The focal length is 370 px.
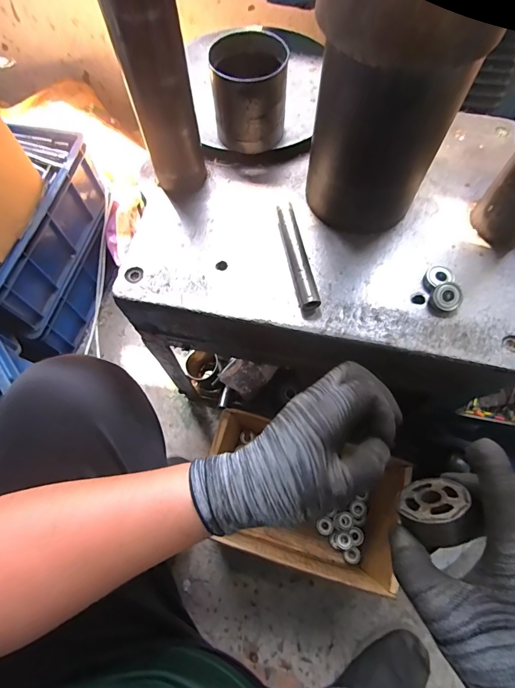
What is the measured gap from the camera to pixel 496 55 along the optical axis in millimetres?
561

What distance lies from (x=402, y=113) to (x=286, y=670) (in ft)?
2.652

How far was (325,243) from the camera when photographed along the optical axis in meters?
0.432

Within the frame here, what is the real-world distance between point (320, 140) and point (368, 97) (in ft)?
0.284

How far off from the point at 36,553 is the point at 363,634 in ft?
2.087

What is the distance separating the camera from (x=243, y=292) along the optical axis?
0.414 metres

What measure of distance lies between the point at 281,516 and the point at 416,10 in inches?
13.48

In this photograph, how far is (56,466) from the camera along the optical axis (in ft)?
1.003

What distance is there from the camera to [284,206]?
0.431 m

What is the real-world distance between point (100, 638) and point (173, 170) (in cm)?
48.8

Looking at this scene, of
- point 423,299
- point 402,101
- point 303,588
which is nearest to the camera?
point 402,101

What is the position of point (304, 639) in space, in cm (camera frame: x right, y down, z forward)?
(8.3, 51.5, 64.0)

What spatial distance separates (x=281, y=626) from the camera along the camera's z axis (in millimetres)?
648

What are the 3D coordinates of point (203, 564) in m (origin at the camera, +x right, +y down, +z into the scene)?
(-0.101, 0.408, 0.681)

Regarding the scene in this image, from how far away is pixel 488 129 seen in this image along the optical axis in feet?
1.630

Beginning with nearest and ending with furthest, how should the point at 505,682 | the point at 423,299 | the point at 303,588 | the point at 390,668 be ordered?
the point at 505,682
the point at 423,299
the point at 390,668
the point at 303,588

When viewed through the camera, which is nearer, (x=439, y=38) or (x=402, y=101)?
(x=439, y=38)

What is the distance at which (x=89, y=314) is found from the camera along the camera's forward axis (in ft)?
2.870

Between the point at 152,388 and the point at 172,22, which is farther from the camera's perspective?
the point at 152,388

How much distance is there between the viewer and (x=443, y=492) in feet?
0.907

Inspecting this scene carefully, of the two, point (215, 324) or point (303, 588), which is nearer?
point (215, 324)

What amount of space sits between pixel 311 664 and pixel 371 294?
639 mm

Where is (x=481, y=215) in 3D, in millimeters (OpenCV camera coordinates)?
(259, -149, 425)
